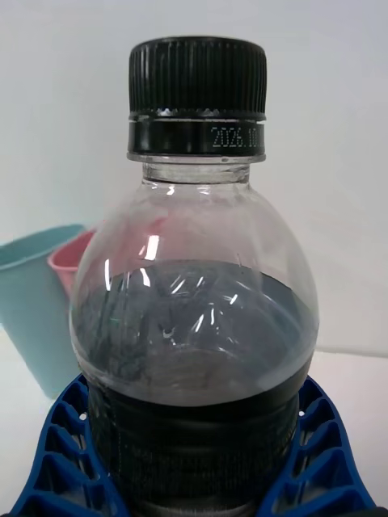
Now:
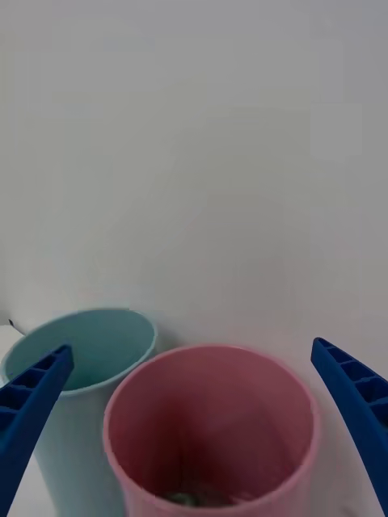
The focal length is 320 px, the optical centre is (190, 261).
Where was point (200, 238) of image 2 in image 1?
[102, 148]
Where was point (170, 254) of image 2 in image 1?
[85, 171]
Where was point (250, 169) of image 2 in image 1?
[118, 80]
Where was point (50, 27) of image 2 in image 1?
out of view
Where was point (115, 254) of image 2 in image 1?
[45, 192]
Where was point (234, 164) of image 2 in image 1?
[107, 80]
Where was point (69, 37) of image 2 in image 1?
out of view
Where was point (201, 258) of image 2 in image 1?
[107, 164]
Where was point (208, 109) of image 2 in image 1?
[78, 44]
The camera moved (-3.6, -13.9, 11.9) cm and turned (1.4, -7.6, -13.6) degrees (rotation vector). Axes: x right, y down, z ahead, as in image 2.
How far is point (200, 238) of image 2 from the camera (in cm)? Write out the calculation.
Same point in image 1: (102, 148)
Lens distortion: small
Without the rotation = (102, 148) rotated by (-1.4, 7.6, 13.6) degrees = (173, 147)
Disparity in y = 147 - 238 = -91 px
Pixels from centre = 147 - 261 = -114 px
Depth = (focal length * move down - pixels from centre * move ahead) / disparity = (320 * (-13.9) - (-114) * 11.9) / (-91) = (-4448 - (-1356.6)) / (-91) = -3091.4 / (-91) = 34.0 cm
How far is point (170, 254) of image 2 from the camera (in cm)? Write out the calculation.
Same point in image 1: (85, 171)
Lens distortion: small
Without the rotation = (85, 171) rotated by (-1.4, 7.6, 13.6) degrees = (152, 165)
Disparity in y = 165 - 254 = -89 px
Pixels from centre = 165 - 261 = -96 px
Depth = (focal length * move down - pixels from centre * move ahead) / disparity = (320 * (-13.9) - (-96) * 11.9) / (-89) = (-4448 - (-1142.4)) / (-89) = -3305.6 / (-89) = 37.1 cm
